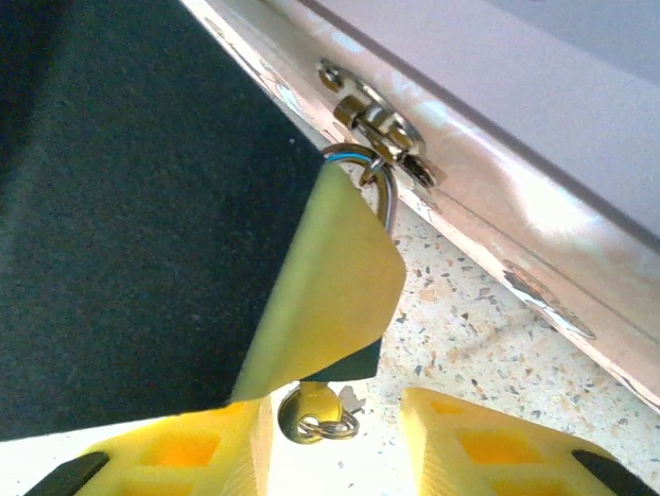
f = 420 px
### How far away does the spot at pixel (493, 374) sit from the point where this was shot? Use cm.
12.8

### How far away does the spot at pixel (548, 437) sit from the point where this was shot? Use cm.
6.6

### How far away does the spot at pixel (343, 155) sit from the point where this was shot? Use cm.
8.9

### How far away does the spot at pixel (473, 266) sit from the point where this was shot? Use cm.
13.5

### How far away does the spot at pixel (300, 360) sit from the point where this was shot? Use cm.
6.0

